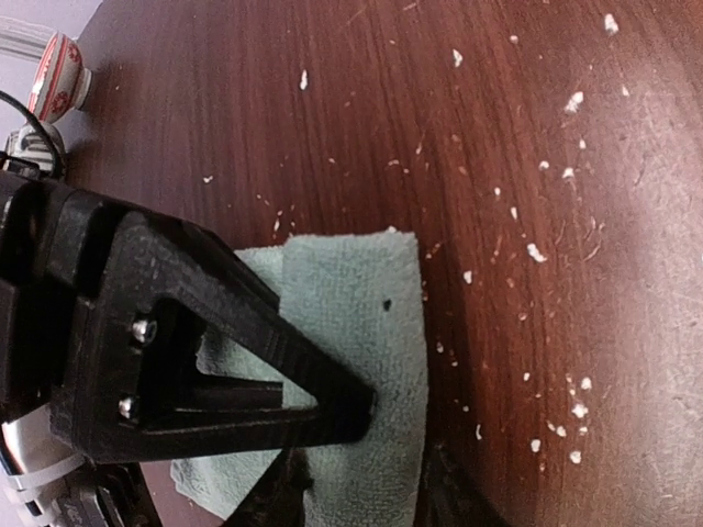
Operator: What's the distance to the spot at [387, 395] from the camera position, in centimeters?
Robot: 9.5 cm
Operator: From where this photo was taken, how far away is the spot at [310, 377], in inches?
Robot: 3.5 in
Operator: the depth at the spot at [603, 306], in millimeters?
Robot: 86 mm
